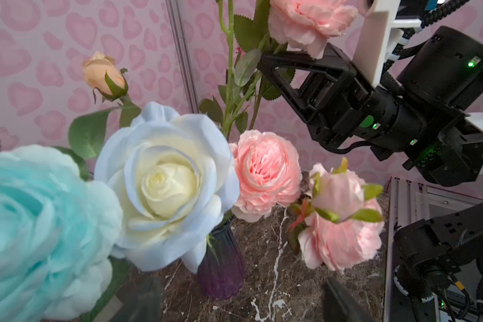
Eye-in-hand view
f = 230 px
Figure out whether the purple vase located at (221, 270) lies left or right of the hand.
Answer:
Left
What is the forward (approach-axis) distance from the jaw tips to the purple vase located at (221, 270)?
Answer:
23.9 centimetres
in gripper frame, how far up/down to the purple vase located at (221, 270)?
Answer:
Down by 29.1 centimetres
